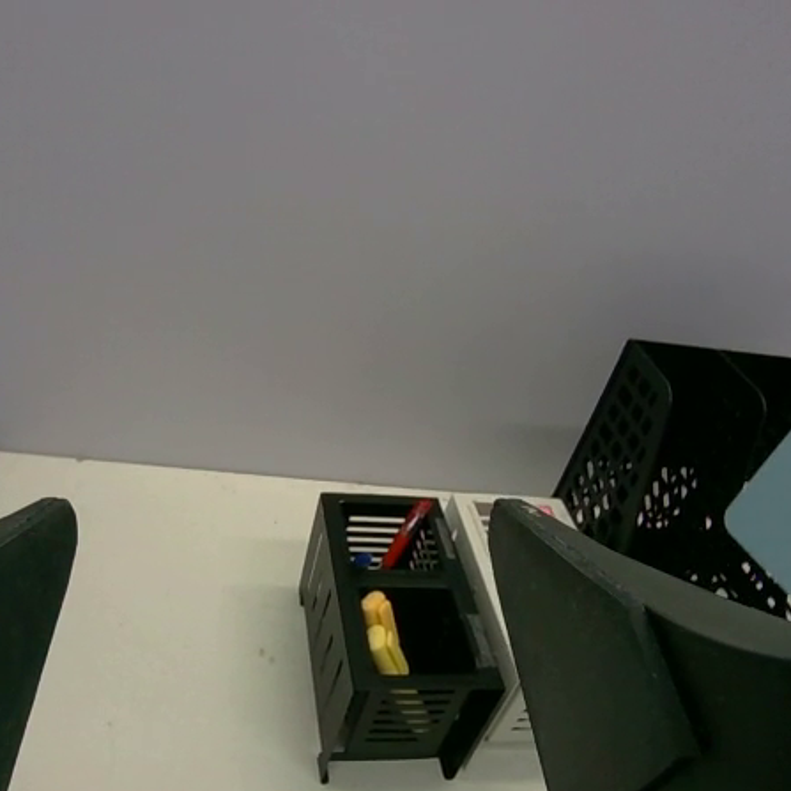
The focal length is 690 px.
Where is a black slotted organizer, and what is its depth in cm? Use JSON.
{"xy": [430, 712], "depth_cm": 48.8}
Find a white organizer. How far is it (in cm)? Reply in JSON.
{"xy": [469, 512], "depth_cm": 59.3}
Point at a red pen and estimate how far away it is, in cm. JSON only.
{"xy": [399, 547], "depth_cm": 58.0}
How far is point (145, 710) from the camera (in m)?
0.545
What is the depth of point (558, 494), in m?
0.693
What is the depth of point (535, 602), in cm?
12.1
